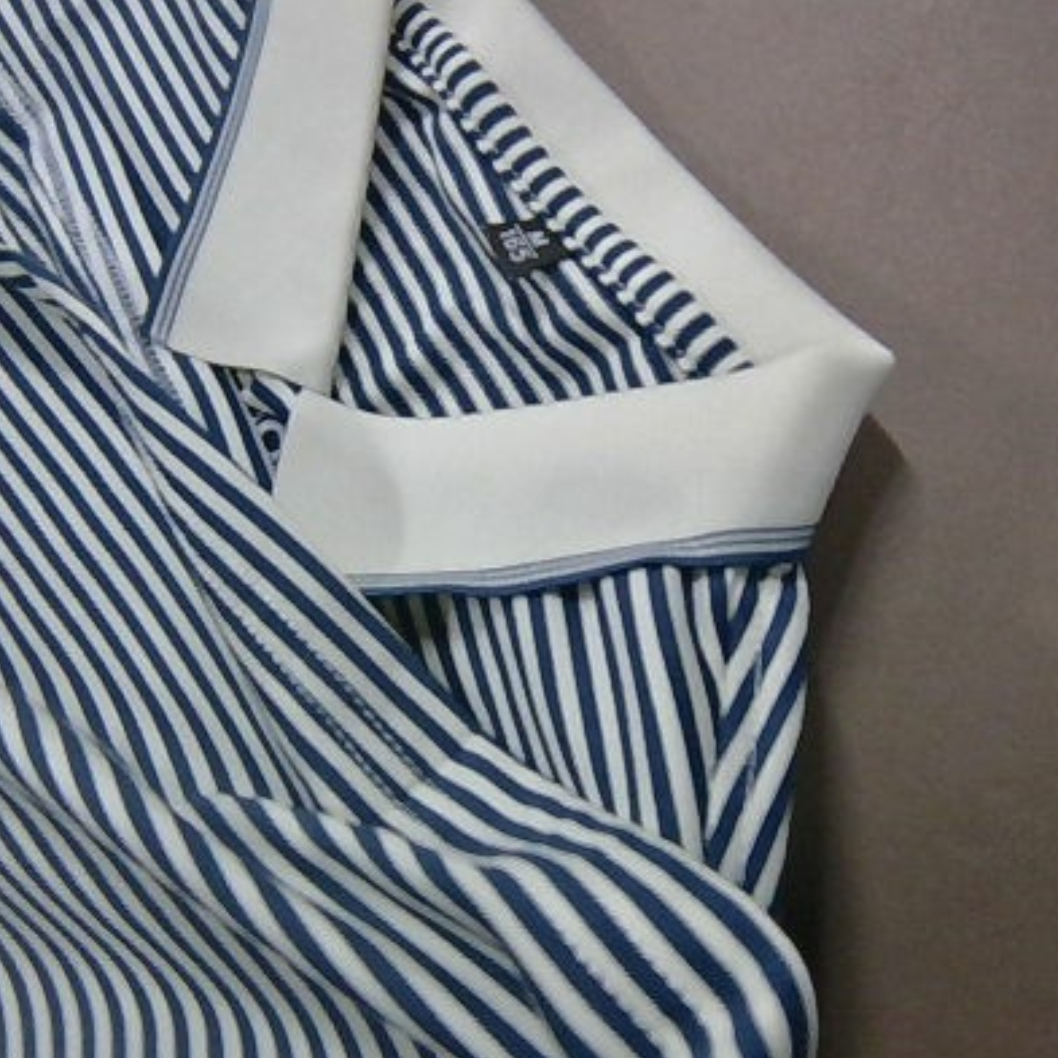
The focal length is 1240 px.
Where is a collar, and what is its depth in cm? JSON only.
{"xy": [703, 469], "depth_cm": 23.0}
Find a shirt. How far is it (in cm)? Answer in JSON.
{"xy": [262, 609], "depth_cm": 24.9}
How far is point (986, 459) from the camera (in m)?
0.23
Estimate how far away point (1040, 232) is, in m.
0.24
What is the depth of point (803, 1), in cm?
26.5
